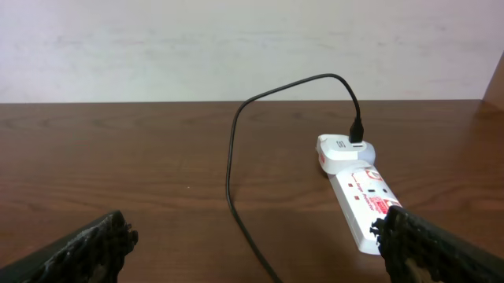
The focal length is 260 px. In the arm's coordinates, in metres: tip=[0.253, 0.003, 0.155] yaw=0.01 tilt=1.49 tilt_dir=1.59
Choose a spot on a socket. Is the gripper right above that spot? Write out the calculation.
Socket: pixel (358, 185)
Where the gripper would land: below the picture
Offset right in the picture ≈ 0.129 m
Offset up in the picture ≈ 0.185 m
Picture right, in the arm's axes = (cos(yaw), sin(yaw)) = (cos(0.01), sin(0.01)) = (1.000, 0.010)
Picture up, in the arm's axes = (-sin(yaw), cos(yaw)) = (-0.010, 1.000)
Move = offset right × picture right + offset up × picture up = 0.129 × (1.000, 0.010) + 0.185 × (-0.010, 1.000) = (0.127, 0.186) m
Target = tip + move = (0.253, 0.003) + (0.127, 0.186) = (0.380, 0.189) m
Length of the move = √(0.127² + 0.186²) = 0.225 m
Lined up (within 0.02 m)? 0.225 ≥ 0.02, so no
